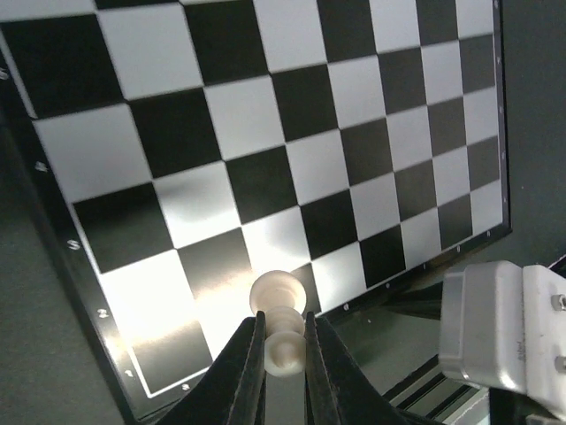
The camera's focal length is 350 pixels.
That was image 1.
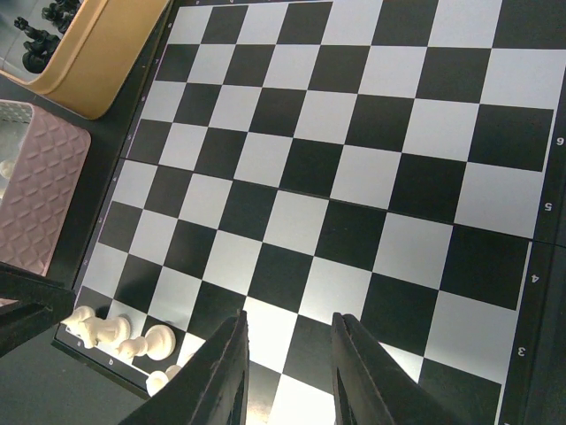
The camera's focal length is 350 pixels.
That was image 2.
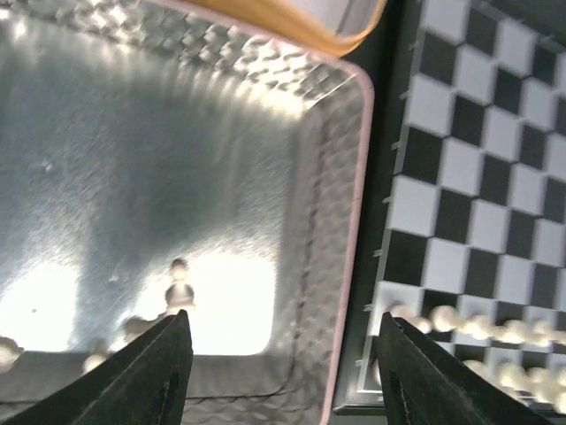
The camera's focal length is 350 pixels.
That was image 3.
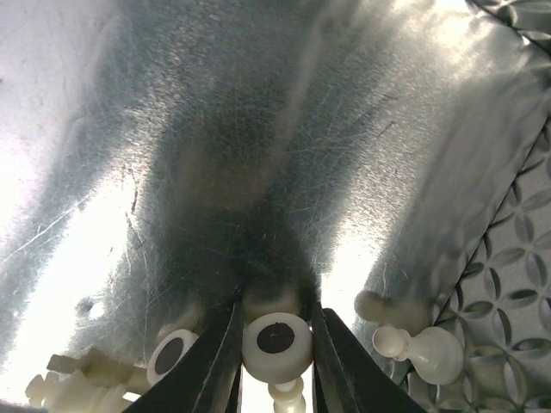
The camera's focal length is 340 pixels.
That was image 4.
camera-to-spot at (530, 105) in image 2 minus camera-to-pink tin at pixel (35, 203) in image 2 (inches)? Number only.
-4.2
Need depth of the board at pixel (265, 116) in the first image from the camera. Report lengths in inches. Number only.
6.3
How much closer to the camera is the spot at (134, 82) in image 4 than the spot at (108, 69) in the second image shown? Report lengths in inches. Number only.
7.9
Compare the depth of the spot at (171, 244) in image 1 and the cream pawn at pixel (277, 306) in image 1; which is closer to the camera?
cream pawn at pixel (277, 306) in image 1
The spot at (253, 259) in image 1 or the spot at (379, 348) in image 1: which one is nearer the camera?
spot at (253, 259) in image 1
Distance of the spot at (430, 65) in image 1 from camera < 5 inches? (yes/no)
No
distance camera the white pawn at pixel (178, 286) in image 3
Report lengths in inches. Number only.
6.9
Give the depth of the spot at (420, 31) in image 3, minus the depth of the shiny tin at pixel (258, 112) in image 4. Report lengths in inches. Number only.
5.0
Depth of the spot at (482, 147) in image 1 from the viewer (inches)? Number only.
9.0
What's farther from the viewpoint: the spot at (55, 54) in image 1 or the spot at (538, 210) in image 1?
spot at (538, 210) in image 1
